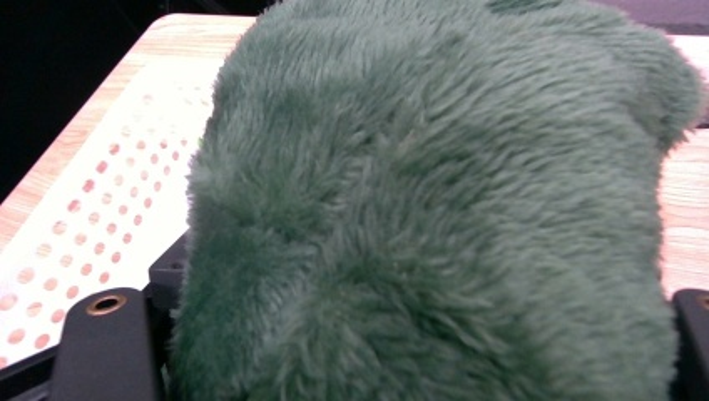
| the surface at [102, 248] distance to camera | 9.4 in |
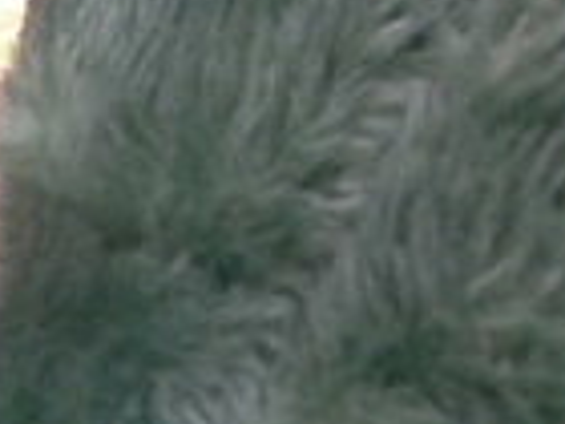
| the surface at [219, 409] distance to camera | 2.4 in |
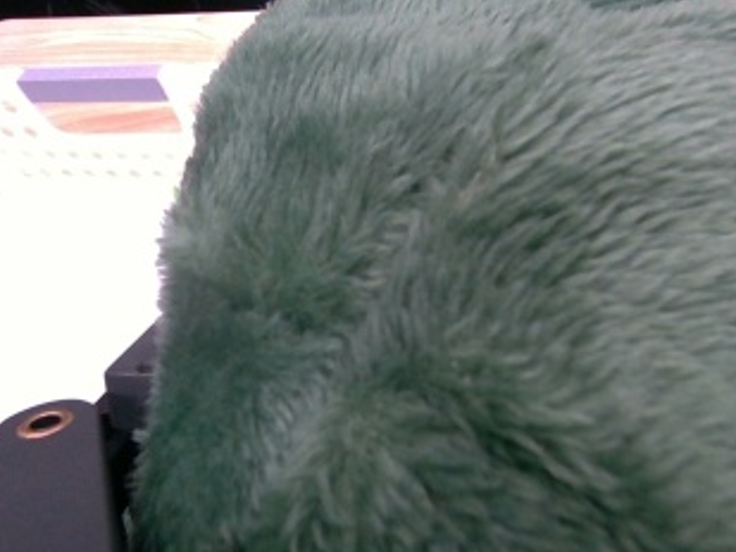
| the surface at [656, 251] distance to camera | 2.1 in |
